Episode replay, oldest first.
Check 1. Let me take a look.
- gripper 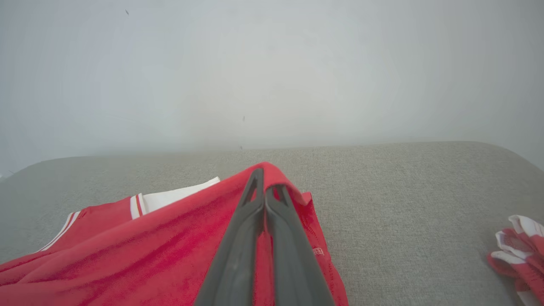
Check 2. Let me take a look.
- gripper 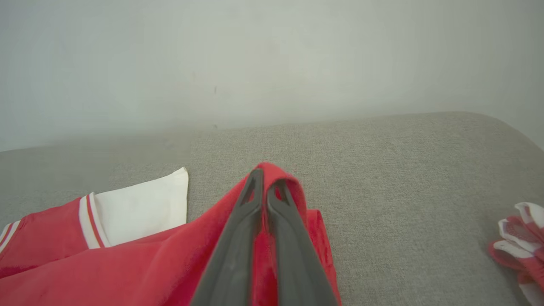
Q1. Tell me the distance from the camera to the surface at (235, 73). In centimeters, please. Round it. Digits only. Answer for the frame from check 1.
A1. 44

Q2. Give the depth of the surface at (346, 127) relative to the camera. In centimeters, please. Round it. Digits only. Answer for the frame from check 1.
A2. 49

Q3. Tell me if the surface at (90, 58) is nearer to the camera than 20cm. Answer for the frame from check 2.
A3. no

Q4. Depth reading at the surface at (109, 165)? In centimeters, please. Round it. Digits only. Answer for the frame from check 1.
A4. 41

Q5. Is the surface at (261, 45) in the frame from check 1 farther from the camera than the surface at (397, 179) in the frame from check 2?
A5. yes

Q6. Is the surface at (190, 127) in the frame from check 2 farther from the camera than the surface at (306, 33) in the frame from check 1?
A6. yes

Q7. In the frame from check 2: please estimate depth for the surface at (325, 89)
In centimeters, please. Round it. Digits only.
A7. 43

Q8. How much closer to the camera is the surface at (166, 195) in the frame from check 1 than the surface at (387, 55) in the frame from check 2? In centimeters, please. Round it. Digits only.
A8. 7

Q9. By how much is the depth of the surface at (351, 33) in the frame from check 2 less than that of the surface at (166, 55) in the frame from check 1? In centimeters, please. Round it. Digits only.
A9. 8

